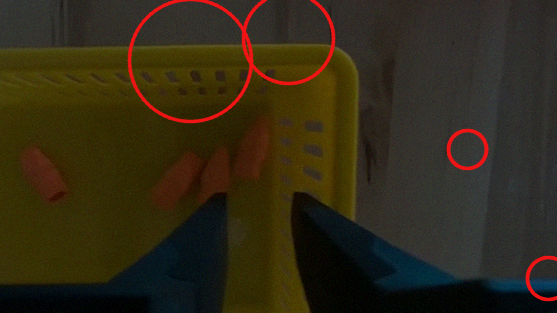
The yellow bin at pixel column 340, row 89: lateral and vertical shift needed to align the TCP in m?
right 0.017 metres and up 0.037 metres

